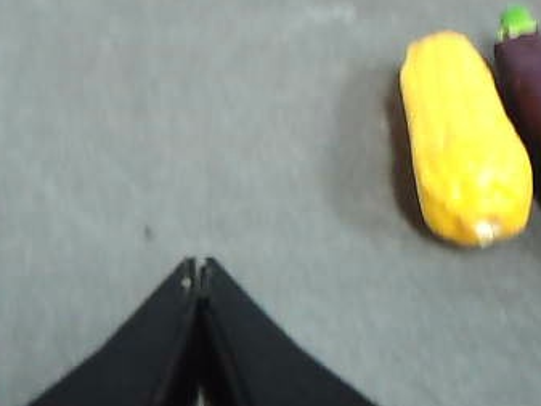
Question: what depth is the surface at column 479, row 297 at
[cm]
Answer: 27.3 cm.

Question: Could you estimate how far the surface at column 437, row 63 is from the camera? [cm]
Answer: 32.7 cm.

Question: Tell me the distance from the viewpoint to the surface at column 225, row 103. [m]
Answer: 0.335 m.

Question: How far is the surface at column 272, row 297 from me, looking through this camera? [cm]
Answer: 25.6 cm.

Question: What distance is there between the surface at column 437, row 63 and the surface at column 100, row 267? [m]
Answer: 0.174 m.

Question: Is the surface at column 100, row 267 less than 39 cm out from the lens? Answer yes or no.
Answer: Yes.

